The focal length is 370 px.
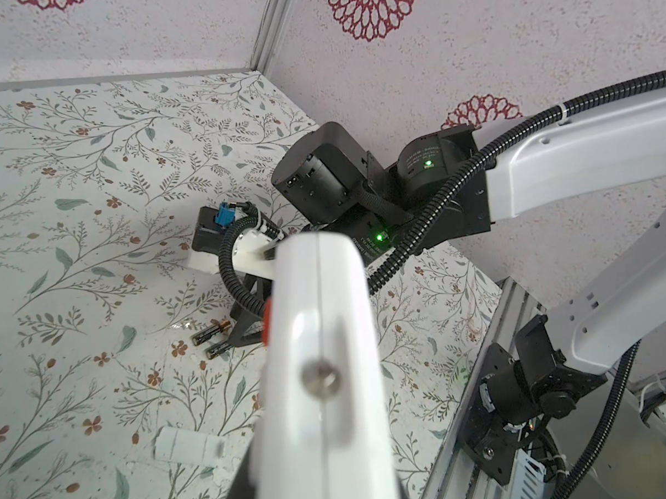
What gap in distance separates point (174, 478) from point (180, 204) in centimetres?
45.9

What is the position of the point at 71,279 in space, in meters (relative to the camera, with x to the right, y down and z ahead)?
(-0.268, 0.028, 0.371)

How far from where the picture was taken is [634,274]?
0.352 metres

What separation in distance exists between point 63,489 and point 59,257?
0.686 ft

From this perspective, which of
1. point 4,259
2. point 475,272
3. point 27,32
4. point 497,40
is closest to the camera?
point 4,259

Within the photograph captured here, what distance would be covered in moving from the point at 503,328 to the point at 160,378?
0.551 m

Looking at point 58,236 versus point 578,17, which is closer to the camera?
point 58,236

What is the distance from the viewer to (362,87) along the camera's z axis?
79.3cm

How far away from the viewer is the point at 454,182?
26.6cm

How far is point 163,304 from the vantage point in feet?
1.312

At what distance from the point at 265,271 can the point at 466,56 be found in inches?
22.49

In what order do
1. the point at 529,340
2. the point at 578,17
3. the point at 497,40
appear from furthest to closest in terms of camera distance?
the point at 497,40, the point at 578,17, the point at 529,340

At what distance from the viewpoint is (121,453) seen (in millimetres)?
306

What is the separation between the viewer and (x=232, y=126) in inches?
26.15

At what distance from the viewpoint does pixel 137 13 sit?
601mm

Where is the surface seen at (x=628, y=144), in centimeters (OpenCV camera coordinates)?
(19.9, -6.7, 25.5)

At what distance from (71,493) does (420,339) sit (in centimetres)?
42.3

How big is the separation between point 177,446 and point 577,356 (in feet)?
1.322

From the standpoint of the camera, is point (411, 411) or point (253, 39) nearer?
point (411, 411)

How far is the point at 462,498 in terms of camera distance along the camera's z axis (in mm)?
429

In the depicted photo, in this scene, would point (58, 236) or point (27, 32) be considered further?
point (27, 32)

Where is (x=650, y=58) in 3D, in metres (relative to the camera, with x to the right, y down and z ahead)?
(0.462, -0.263, 0.546)

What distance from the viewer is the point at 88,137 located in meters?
0.494
